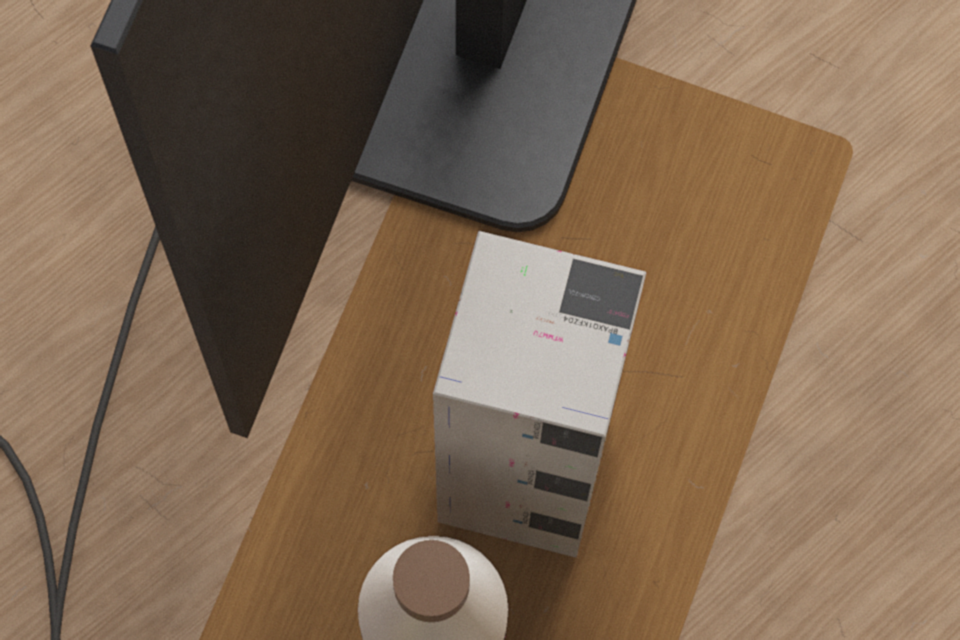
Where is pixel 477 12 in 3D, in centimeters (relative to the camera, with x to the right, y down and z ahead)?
(-0.1, -15.4, 103.1)

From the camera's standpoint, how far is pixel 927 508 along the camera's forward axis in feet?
3.330

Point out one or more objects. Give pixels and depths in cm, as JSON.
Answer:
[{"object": "box", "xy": [530, 390], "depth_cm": 81.3}]

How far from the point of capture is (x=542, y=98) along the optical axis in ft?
3.527

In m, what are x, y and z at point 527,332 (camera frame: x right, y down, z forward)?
(0.019, 0.005, 0.821)

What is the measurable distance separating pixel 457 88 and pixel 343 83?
0.247 metres

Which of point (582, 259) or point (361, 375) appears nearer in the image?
point (582, 259)

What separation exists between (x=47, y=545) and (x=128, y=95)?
480 mm

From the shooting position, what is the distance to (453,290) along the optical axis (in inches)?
41.31

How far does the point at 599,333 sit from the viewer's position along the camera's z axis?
0.821 meters

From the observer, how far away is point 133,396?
3.380 feet

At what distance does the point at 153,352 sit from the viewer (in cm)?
103.8

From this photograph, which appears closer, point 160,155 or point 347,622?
point 160,155

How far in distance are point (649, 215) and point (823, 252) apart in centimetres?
9.1

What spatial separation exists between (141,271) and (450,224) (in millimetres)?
159

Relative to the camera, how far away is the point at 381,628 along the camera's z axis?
2.736 feet

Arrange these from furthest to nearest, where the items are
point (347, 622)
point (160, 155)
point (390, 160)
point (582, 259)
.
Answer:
point (390, 160) > point (347, 622) > point (582, 259) > point (160, 155)

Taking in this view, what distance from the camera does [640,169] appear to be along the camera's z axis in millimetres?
1073
